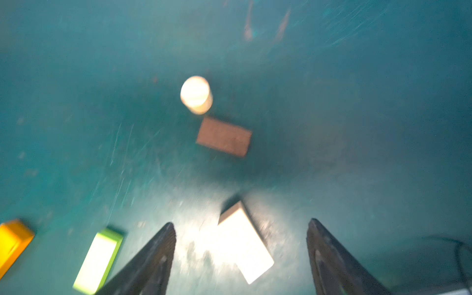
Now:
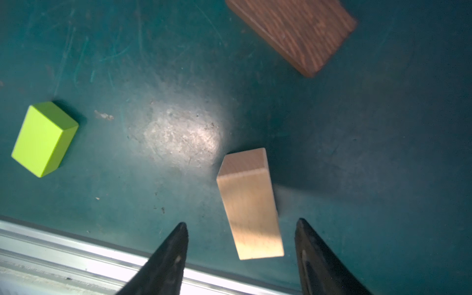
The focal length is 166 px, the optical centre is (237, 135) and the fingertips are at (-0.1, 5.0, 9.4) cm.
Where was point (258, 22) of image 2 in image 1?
[213, 145]
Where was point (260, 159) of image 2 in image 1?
[237, 205]
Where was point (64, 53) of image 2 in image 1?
[116, 195]
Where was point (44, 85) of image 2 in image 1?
[101, 220]
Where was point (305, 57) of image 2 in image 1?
[238, 151]
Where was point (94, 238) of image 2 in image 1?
out of view
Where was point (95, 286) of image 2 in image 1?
out of view
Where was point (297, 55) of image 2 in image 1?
[234, 151]
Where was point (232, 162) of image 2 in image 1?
[224, 215]
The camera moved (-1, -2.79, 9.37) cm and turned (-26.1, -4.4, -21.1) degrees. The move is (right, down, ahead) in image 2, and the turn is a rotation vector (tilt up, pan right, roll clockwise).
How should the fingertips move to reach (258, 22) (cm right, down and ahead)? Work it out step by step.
Same point in image 1: (213, 145)
Lens distortion: small, but non-square pixels can throw off triangulation
Depth ≈ 8.2 cm
Right of the camera ≈ 1.1 cm
Down from the camera ≈ -5.2 cm
From the fingertips = (right, down, depth) - fingertips = (1.1, -5.2, 8.2) - (-0.1, 5.0, 9.4) = (1.2, -10.2, -1.2) cm
Between the fingers? no
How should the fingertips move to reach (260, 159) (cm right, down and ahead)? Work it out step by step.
Same point in image 1: (237, 205)
Lens distortion: small, but non-square pixels can throw off triangulation
Depth ≈ 10.1 cm
Right of the camera = (x - centre x) × depth / focal length = (260 - 237) × 10.1 / 166 = 1.4 cm
Down from the camera = (y - centre y) × depth / focal length = (159 - 135) × 10.1 / 166 = 1.5 cm
From the fingertips = (right, down, depth) - fingertips = (1.4, 1.5, 10.1) - (-0.1, 5.0, 9.4) = (1.5, -3.5, 0.7) cm
Between the fingers? no
